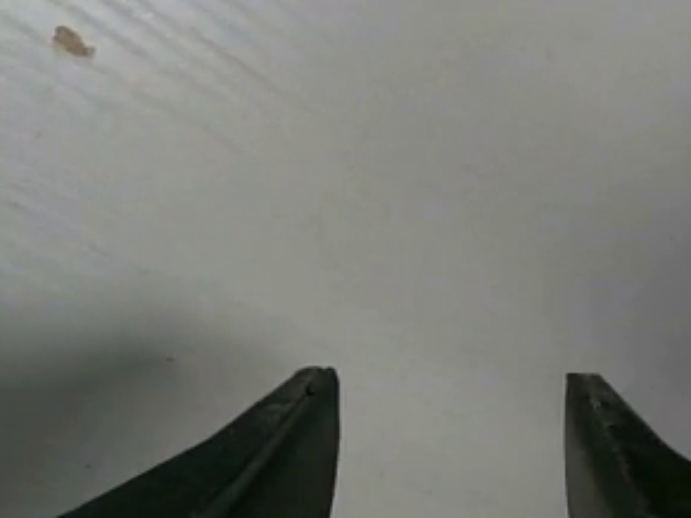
**Question:** Estimate the distance that separates pixel (72, 181) and pixel (357, 115). (Unit: cm) Don't use digits.
**Answer:** Six centimetres.

**Question:** Can you tell how far pixel (357, 115) is from the camera (cm)? Don't use digits.
**Answer:** Twenty centimetres.

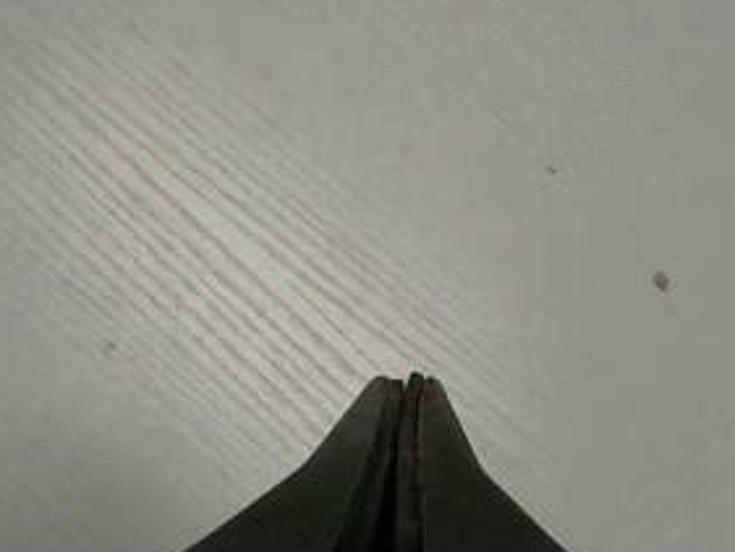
**Question:** Estimate the distance that separates pixel (409, 22) and pixel (19, 304). (Unit: cm) Don't use digits.
**Answer:** Sixteen centimetres.

**Question:** Can you tell how far pixel (132, 35) is from the camera (cm)? Don't use digits.
**Answer:** Thirty-four centimetres.

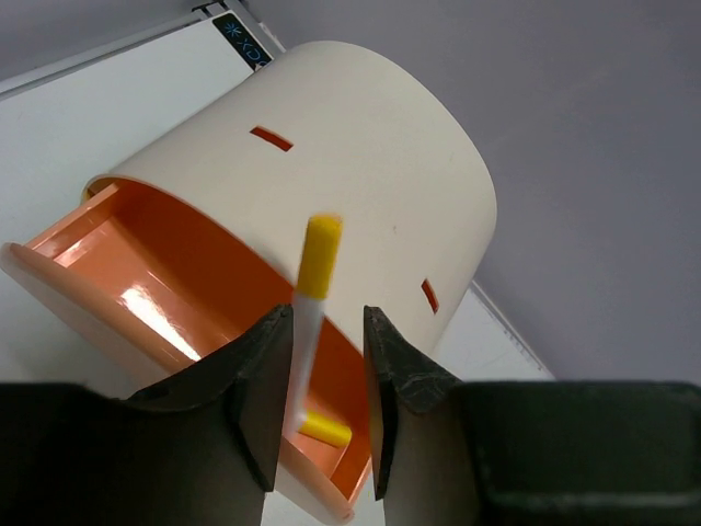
**Question:** Estimate the distance that separates pixel (542, 326) and pixel (616, 347). (Unit: cm) Don't use digits.
**Answer:** Nine centimetres.

**Question:** Can you tell how far pixel (542, 326) is from the camera (cm)? Don't use digits.
**Answer:** Fifty-nine centimetres.

